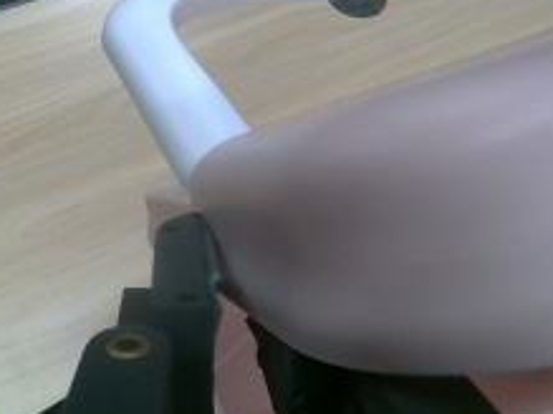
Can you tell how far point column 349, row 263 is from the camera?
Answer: 7.0 centimeters
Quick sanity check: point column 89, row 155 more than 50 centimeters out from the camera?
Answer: No
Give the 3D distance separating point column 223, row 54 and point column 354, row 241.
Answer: 35.2 centimeters
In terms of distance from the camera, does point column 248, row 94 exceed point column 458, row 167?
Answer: Yes
